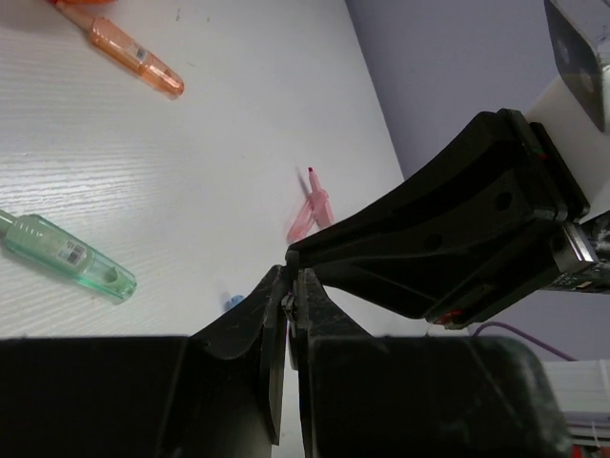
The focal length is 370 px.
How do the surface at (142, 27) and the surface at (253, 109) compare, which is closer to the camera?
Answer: The surface at (142, 27).
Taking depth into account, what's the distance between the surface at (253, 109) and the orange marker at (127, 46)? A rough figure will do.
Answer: 0.16 metres.
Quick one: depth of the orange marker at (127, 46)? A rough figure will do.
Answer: 0.31 metres.
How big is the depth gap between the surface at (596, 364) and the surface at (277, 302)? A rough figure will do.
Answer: 0.31 metres.
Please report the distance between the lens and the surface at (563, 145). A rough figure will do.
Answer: 0.14 metres.
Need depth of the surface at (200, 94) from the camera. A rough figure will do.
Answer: 0.38 metres.
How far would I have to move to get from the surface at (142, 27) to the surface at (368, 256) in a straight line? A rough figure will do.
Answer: 0.32 metres.
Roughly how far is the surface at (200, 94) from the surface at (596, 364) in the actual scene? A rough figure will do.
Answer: 0.52 metres.
